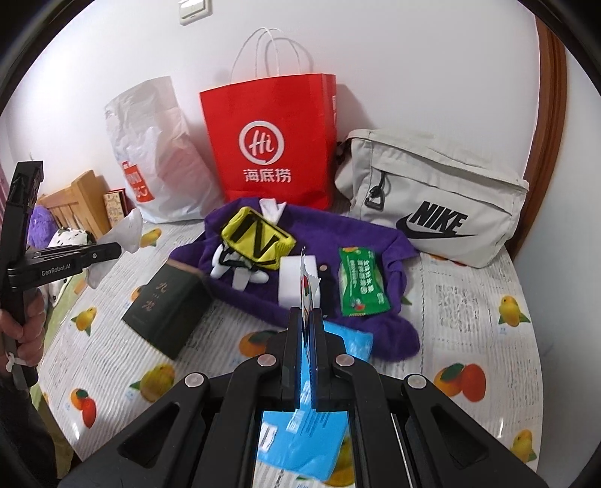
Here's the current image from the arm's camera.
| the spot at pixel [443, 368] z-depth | 22.6 centimeters |
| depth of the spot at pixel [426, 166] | 30.0 centimeters |
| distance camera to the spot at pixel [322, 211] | 40.9 centimeters |
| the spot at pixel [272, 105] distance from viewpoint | 31.6 centimeters |
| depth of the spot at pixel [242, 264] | 31.9 centimeters |
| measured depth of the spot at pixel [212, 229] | 39.9 centimeters |
